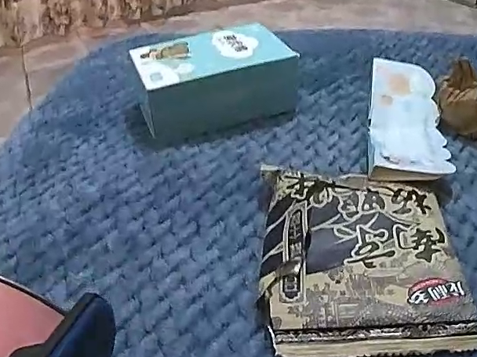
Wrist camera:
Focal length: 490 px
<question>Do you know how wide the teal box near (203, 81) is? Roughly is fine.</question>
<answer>The teal box near (203, 81): about 11 cm.</answer>
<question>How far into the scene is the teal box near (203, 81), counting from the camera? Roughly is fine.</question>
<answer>Somewhere near 31 cm.</answer>
